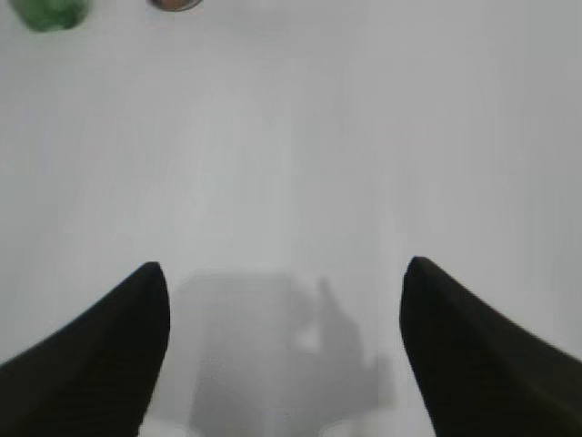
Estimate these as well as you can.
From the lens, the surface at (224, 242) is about 30.4 centimeters away.
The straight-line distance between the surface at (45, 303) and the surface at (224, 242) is 11.5 centimeters.
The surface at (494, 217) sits 32.0 centimeters from the camera.
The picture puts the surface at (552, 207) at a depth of 32.6 centimeters.
